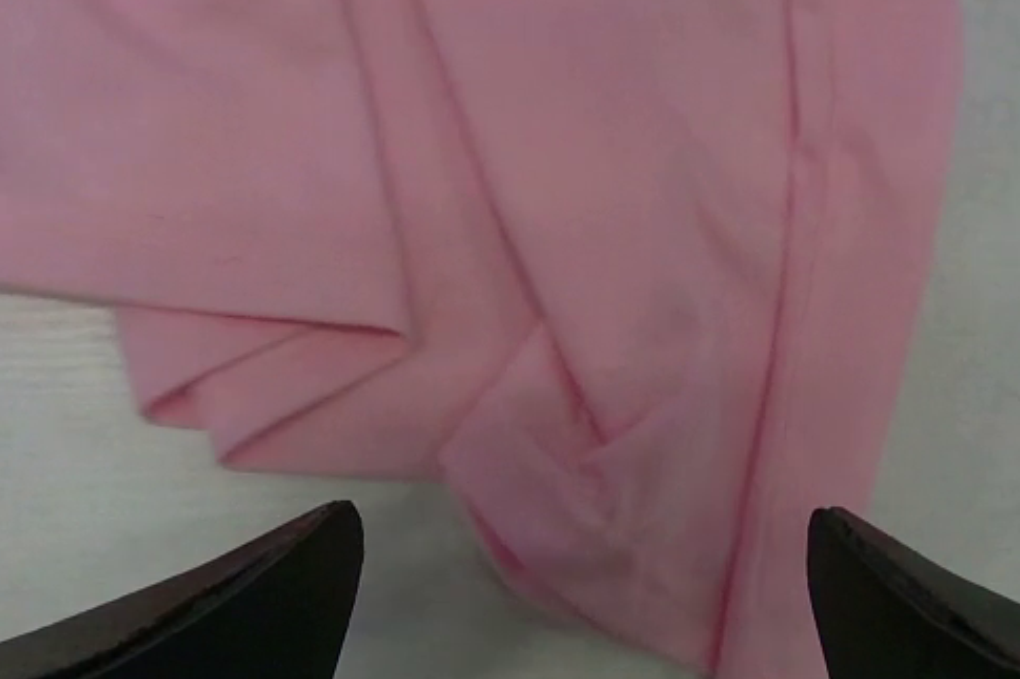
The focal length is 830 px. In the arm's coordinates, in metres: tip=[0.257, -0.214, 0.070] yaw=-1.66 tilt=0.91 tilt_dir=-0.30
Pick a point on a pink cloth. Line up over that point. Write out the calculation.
Pink cloth: at (537, 211)
Spot straight below the gripper: (539, 495)
Error right in the picture ≈ -0.001 m
Error up in the picture ≈ 0.068 m
Picture right, in the arm's axes = (cos(yaw), sin(yaw)) = (cos(-1.66), sin(-1.66)) = (-0.089, -0.996)
Picture up, in the arm's axes = (-sin(yaw), cos(yaw)) = (0.996, -0.089)
Move = error right · picture right + error up · picture up = -0.001 · (-0.089, -0.996) + 0.068 · (0.996, -0.089) = (0.068, -0.005) m
New position = tip + move = (0.257, -0.214) + (0.068, -0.005) = (0.325, -0.219) m
Distance to move = √(0.068² + (-0.005)²) = 0.068 m
Lined up to begin with (within 0.02 m)? 0.068 ≥ 0.02, so no
